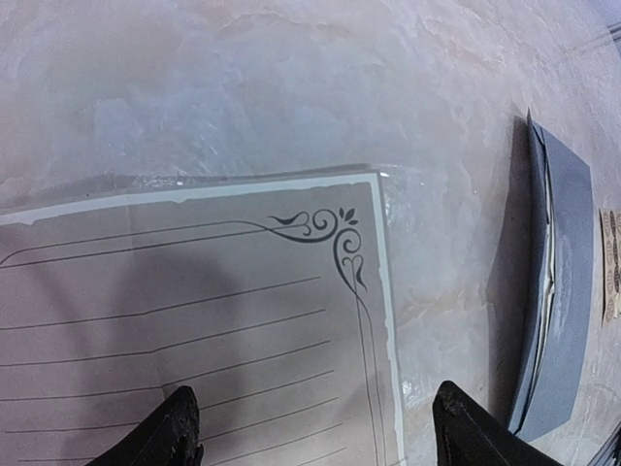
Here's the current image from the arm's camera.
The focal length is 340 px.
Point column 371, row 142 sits 0.14 m from the camera.
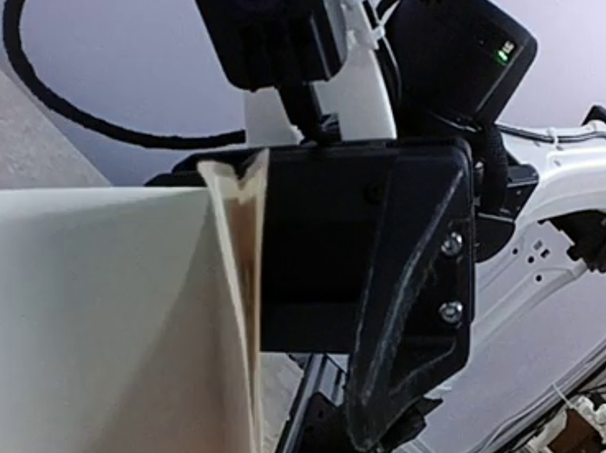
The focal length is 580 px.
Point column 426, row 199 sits 0.16 m from the camera.
